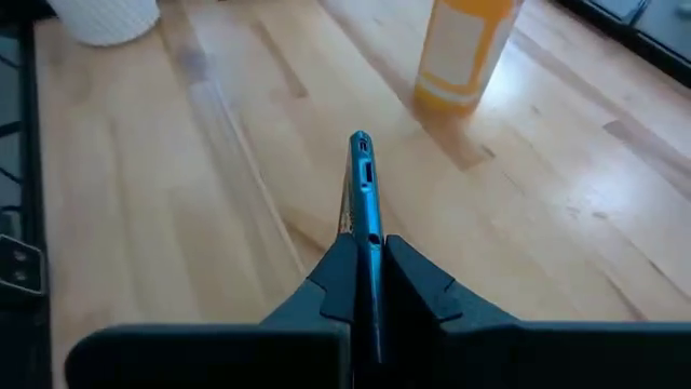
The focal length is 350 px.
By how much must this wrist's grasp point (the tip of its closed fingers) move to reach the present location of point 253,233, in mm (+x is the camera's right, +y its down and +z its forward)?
(-94, 20, 215)

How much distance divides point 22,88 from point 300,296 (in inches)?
21.44

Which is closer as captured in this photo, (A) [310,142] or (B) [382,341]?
(B) [382,341]

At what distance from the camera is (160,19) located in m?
0.506

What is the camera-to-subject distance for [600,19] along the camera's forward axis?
0.498 meters

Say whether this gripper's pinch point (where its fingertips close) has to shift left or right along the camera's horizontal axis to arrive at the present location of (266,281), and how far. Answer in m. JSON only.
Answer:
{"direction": "left", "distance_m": 0.077}

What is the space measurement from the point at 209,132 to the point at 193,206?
96 millimetres

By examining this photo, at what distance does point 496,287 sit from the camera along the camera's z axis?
298 mm

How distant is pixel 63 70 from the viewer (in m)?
0.446

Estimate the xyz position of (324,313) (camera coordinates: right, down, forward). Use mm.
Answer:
(-3, 21, 61)

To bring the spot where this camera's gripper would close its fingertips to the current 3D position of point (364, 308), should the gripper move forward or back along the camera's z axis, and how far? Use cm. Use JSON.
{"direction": "back", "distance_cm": 2.5}

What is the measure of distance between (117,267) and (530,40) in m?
0.566

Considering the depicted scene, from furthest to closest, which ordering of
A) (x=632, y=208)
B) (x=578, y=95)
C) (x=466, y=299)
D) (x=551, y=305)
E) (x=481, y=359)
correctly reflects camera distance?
(x=578, y=95) → (x=632, y=208) → (x=551, y=305) → (x=466, y=299) → (x=481, y=359)

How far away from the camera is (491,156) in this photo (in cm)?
37.4

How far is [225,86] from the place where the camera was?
0.430 m

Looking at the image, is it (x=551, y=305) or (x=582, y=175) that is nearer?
(x=551, y=305)

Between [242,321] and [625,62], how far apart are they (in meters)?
0.564

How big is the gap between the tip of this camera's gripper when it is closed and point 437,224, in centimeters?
23.5

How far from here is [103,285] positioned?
29.7cm

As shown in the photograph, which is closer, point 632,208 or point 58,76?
point 632,208

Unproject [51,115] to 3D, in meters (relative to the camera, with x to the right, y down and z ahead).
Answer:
(-0.342, -0.090, 0.404)

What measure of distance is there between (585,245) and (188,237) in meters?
0.365

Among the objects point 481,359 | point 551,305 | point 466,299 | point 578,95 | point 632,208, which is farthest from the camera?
point 578,95

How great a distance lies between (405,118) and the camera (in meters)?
0.403

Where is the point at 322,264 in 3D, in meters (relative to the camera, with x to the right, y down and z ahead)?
(-0.005, 0.017, 0.083)

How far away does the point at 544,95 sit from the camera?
426 millimetres

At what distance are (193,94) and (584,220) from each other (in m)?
0.447
